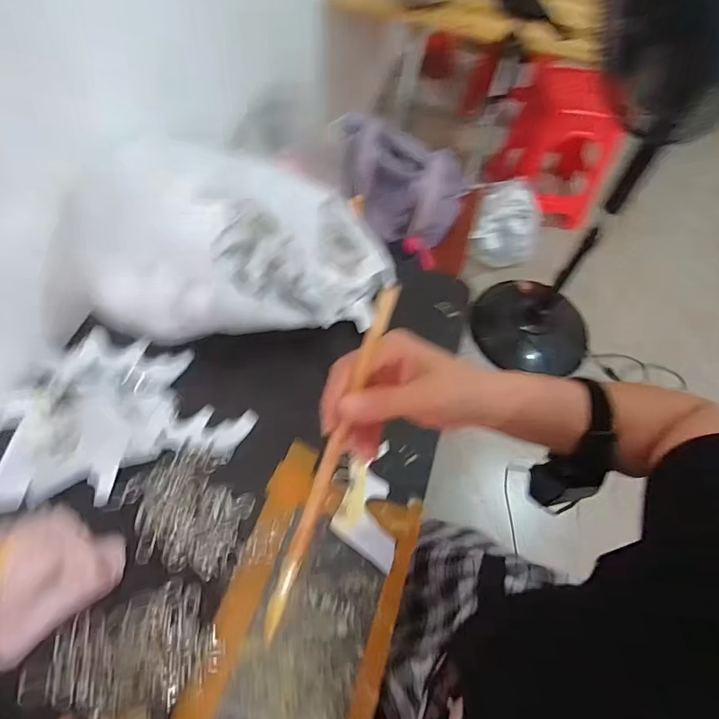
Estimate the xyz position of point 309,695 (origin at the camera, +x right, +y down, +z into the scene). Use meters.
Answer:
(-0.056, 0.380, 0.495)

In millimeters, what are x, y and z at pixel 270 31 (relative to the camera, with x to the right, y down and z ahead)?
(-377, -1391, 1860)

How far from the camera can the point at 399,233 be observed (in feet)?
3.202

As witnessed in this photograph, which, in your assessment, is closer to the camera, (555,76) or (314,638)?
(314,638)

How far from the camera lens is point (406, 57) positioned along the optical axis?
163.0 cm

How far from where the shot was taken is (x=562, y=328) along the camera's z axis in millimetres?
1562

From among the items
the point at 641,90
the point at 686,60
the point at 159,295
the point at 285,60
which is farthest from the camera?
the point at 285,60

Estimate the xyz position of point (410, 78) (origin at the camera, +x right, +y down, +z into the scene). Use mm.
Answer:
(199, -1082, 1686)

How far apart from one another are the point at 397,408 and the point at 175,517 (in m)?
0.420

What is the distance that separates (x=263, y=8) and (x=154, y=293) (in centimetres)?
179.3

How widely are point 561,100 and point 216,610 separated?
182.8 cm

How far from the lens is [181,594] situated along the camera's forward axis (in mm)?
530

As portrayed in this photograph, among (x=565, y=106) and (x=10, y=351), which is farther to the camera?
(x=565, y=106)

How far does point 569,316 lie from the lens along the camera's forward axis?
1.553 metres

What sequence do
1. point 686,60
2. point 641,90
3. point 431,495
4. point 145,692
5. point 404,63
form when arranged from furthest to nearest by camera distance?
point 404,63 → point 431,495 → point 641,90 → point 686,60 → point 145,692

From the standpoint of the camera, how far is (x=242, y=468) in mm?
725

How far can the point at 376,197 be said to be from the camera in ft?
3.173

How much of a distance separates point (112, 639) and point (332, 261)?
0.576 metres

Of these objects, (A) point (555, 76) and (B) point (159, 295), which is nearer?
(B) point (159, 295)

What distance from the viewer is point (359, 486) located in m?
0.599

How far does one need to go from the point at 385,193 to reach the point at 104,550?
823mm

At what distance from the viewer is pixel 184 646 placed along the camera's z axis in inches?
19.89

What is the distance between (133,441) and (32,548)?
6.22 inches
